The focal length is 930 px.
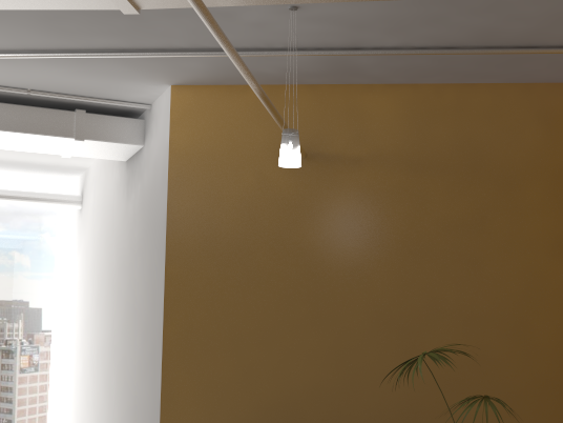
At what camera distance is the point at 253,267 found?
9.13 m

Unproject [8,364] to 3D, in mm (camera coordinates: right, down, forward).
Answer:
(-4625, 2622, 16378)

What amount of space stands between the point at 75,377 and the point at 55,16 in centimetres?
767

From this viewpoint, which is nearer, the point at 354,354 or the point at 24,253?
the point at 354,354

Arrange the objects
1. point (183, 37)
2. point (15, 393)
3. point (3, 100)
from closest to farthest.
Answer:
point (183, 37)
point (3, 100)
point (15, 393)

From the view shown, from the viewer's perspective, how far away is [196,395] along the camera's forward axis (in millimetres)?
9043

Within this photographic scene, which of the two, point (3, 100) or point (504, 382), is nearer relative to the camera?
point (504, 382)

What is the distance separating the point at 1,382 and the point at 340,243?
30.8 feet

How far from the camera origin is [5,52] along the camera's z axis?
867 centimetres

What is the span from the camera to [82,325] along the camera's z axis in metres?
13.8

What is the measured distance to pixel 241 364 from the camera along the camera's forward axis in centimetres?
901

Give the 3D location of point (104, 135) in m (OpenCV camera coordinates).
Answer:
(-1.90, -0.82, 10.42)

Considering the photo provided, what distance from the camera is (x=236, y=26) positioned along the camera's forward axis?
7728 millimetres

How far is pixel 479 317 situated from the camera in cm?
870

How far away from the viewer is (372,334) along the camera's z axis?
8842 millimetres

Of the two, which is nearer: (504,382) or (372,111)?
(504,382)

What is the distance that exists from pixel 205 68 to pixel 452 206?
2.67 m

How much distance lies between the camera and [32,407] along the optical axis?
16419 mm

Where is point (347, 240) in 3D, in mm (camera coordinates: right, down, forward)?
(638, 280, 9012)

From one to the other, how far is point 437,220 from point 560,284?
1.32m

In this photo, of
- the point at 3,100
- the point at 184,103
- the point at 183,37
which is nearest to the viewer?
the point at 183,37

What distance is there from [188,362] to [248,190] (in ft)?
5.78

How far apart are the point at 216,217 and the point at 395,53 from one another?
246 centimetres
